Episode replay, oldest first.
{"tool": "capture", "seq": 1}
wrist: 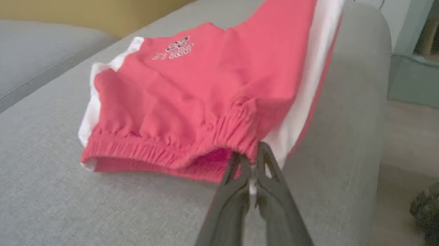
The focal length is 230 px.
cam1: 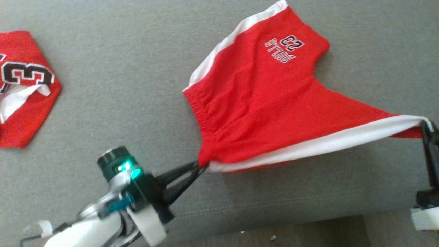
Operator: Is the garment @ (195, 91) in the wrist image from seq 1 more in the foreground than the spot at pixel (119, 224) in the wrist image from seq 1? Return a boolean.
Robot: false
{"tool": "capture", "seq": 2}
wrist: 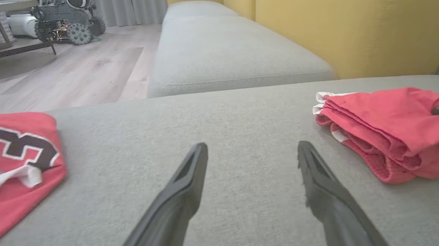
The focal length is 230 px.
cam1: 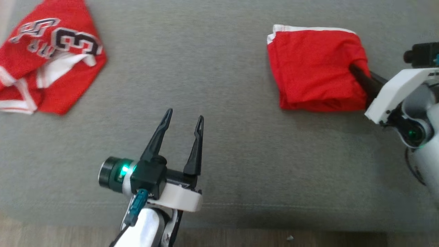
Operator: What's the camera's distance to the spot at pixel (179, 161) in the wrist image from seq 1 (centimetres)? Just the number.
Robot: 18
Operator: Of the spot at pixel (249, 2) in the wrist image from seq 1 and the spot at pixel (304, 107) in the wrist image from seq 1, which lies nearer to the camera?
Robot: spot at pixel (304, 107) in the wrist image from seq 1
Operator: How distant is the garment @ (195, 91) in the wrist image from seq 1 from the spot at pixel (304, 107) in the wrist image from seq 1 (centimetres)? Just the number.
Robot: 15
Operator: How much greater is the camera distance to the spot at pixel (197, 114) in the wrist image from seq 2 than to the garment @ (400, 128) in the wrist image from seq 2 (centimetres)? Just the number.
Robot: 17
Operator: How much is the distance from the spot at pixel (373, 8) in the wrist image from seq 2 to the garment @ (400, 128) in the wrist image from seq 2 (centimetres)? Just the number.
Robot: 53
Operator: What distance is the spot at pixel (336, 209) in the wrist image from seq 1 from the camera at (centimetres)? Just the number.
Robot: 19
